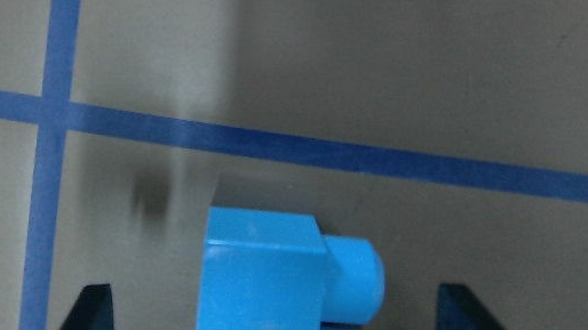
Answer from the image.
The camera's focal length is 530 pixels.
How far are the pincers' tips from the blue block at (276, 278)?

0.2 inches

